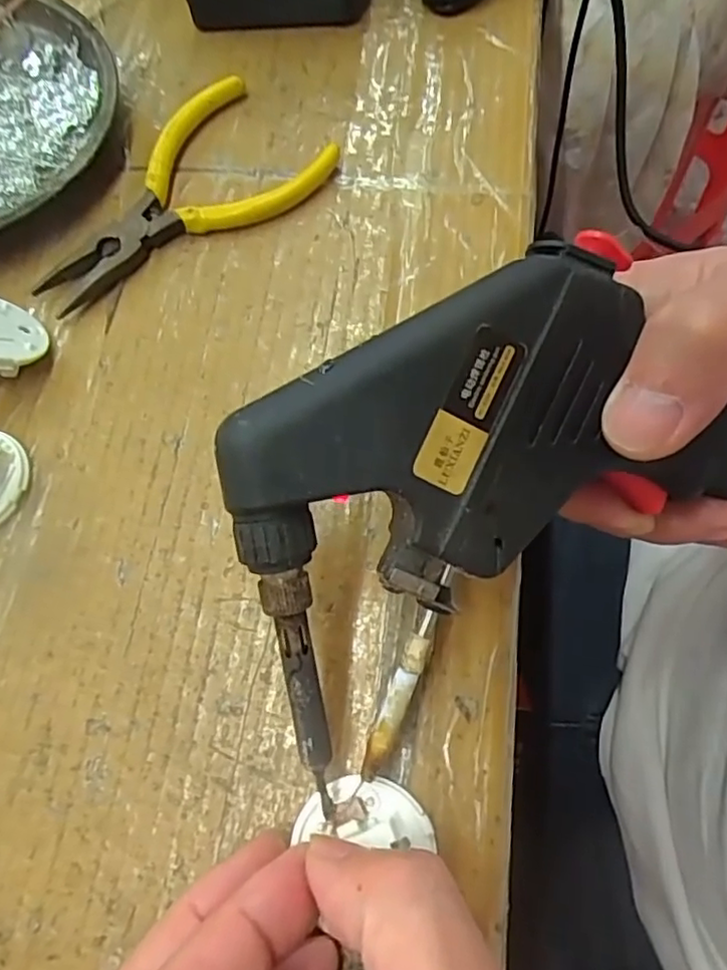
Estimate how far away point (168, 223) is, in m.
0.240
